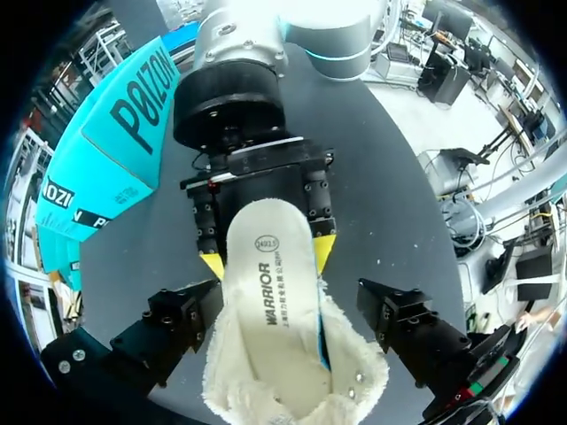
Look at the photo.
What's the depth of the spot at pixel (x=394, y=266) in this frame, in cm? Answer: The camera is 17.3 cm from the spot at pixel (x=394, y=266).
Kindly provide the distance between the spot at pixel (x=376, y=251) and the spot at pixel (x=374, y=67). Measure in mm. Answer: Somewhere around 1933 mm.
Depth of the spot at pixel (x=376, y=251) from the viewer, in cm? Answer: 17.9 cm.
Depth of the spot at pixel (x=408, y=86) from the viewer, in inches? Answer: It's 49.7 in away.
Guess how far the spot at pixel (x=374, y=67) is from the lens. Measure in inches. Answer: I'd say 47.7 in.
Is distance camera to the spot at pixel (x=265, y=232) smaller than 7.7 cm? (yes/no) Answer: no
